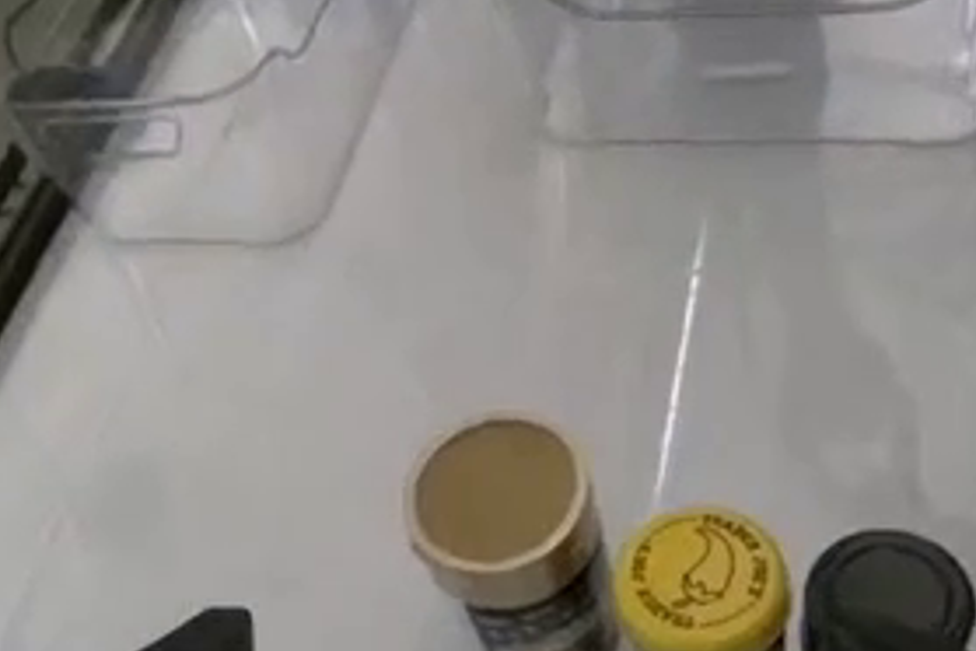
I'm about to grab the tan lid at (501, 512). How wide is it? about 5.8 centimeters
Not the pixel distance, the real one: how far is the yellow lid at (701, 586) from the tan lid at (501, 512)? about 6.5 centimeters
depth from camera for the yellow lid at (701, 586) about 31.7 centimeters
